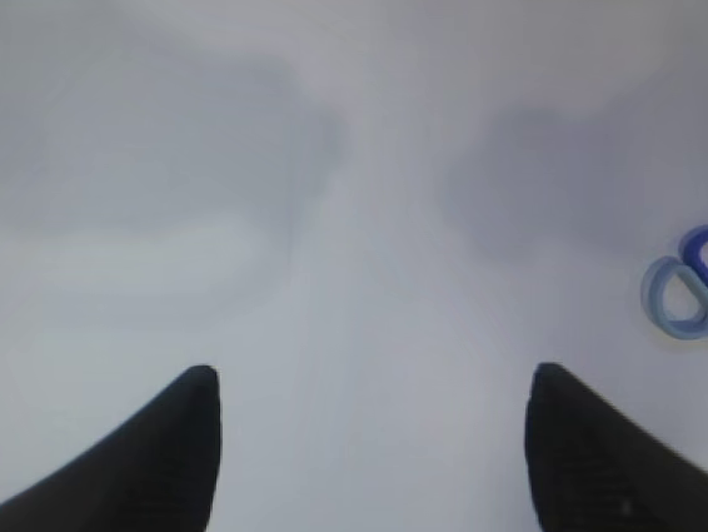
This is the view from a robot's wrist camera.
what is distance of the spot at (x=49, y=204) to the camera 239mm
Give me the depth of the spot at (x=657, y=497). 75mm
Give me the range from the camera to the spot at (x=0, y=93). 233mm
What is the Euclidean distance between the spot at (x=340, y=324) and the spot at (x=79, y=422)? 110mm
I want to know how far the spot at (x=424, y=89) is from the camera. 246mm
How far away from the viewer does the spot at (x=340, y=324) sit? 254mm
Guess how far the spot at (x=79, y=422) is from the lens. 250mm
